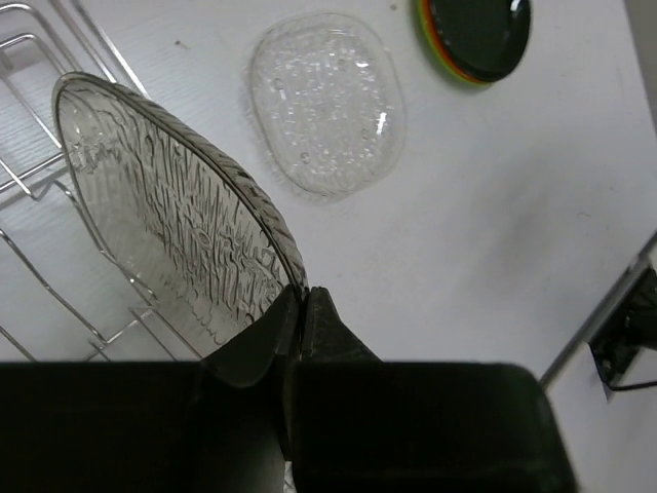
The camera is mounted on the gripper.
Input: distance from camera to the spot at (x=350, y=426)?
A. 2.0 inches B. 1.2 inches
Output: B
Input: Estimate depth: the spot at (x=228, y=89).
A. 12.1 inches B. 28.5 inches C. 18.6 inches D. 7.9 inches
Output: A
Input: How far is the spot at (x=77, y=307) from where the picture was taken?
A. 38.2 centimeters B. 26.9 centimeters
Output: B
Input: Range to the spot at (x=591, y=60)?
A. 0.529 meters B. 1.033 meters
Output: A
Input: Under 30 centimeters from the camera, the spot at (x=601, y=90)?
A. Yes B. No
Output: B
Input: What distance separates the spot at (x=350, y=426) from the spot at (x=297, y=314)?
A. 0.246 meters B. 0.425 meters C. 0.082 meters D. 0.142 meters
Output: C
